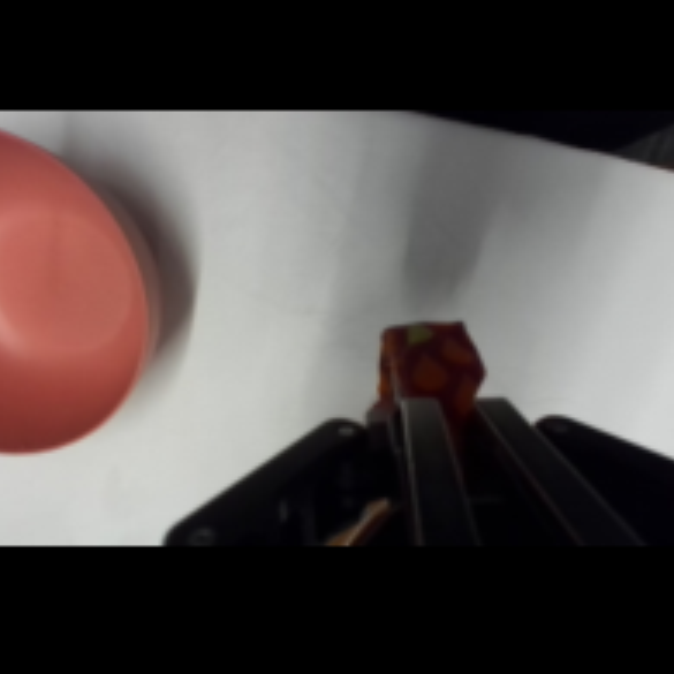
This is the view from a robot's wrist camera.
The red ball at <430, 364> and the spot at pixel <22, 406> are 25.8cm apart.
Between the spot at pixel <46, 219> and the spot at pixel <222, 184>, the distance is 11.1cm.
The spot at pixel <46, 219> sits 25.6cm from the camera.
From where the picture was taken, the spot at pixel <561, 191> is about 24.3cm away.
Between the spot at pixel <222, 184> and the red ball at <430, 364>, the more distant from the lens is the spot at pixel <222, 184>.
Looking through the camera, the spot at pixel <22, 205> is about 25.2cm away.
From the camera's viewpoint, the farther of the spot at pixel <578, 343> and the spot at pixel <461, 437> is the spot at pixel <578, 343>.
